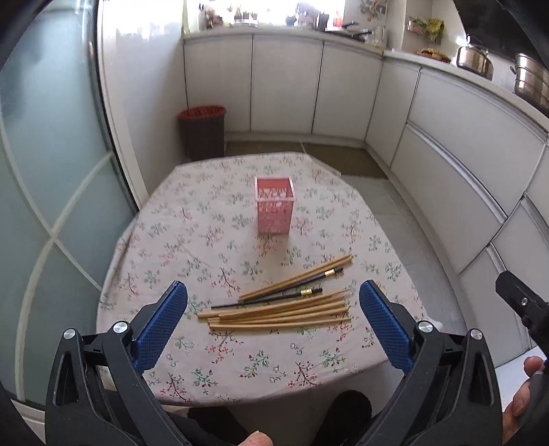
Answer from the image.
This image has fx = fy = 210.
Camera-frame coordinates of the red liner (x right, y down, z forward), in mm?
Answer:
(-423, -669, 1075)
